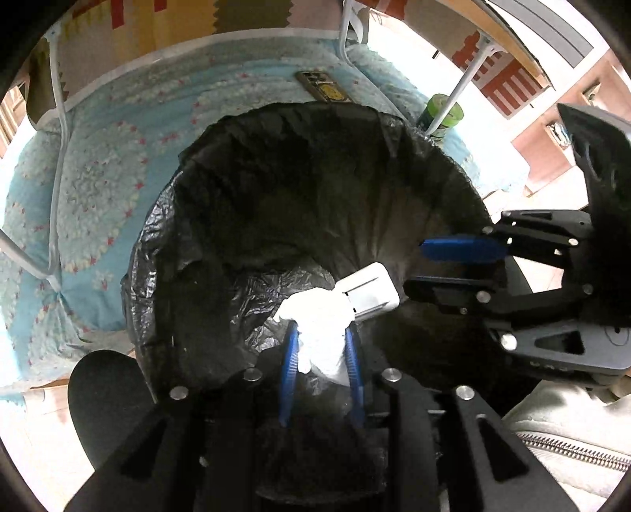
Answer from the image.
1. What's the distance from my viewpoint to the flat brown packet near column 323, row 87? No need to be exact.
34 cm
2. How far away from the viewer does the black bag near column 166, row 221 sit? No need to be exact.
11 cm
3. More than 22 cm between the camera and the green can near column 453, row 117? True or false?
True
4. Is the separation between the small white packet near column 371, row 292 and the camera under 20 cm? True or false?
True
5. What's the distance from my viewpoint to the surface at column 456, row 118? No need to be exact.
34 cm
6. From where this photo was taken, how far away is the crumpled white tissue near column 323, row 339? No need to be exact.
11 cm
